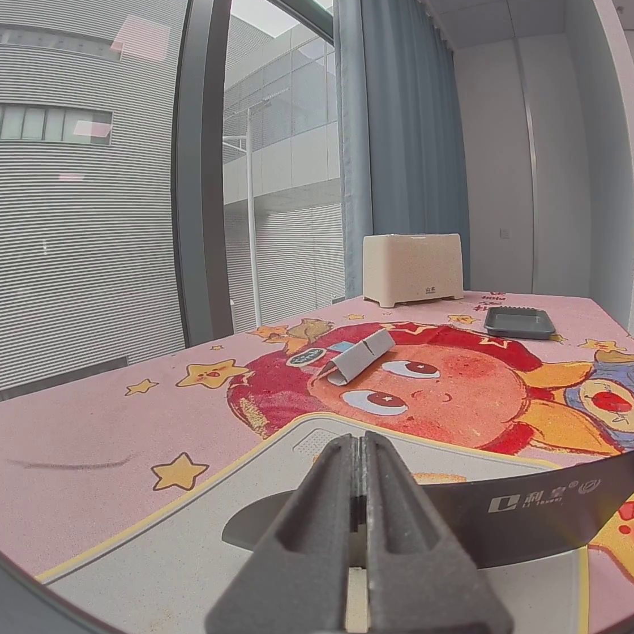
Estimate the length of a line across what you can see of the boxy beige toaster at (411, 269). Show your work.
Physical span ≈ 24.9 cm
Endpoints: (362, 272), (462, 267)
Span in pixels = sqrt((462 - 362)^2 + (272 - 267)^2) = 100 px
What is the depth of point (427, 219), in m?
1.705
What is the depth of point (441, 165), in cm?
191.4
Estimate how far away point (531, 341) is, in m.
0.371
